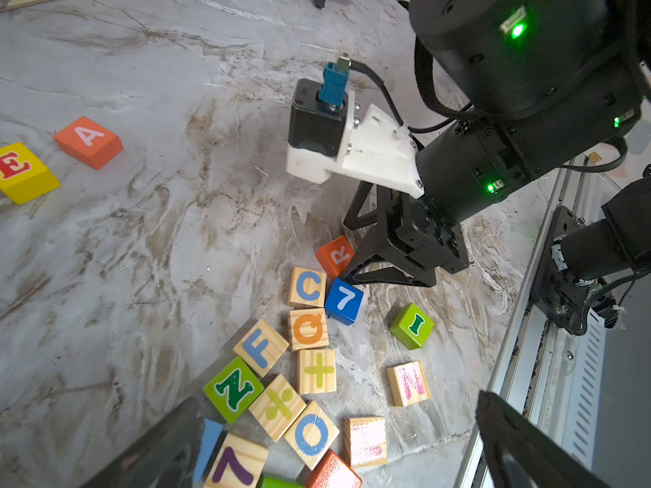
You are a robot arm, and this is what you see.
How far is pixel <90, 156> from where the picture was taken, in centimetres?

Roughly 23.1 cm

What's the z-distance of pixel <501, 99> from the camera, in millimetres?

Roughly 113 mm

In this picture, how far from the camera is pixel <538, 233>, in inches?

Roughly 15.3 in

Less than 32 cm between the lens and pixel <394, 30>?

No

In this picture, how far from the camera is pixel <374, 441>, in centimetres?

Roughly 20.0 cm

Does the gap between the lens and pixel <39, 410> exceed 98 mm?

Yes

